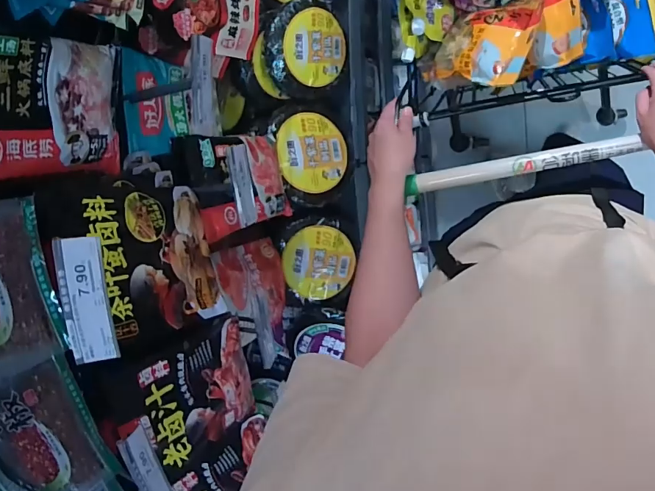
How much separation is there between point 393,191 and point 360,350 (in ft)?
0.73

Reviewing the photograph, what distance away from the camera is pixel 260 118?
91.7 centimetres

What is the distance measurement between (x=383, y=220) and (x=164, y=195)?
0.916 ft

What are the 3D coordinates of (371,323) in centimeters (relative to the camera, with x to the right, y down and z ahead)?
(4.8, 9.0, 51.9)

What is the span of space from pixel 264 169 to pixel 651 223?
61.5cm

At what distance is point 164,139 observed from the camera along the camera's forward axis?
0.64 metres

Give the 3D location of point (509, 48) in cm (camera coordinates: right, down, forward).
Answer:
(25.5, -28.6, 57.2)

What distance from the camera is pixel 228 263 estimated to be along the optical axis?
74.8 centimetres

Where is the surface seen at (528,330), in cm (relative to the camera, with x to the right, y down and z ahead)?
(14.1, 6.5, 30.1)

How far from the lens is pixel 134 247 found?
18.38 inches

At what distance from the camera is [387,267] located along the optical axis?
549mm

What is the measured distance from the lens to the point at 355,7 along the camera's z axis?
890mm

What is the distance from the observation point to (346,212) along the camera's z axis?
941mm

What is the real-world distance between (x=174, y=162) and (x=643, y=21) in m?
0.73

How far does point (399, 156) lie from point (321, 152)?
0.994 feet

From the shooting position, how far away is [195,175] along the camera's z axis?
65.2 cm

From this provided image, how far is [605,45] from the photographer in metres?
0.54
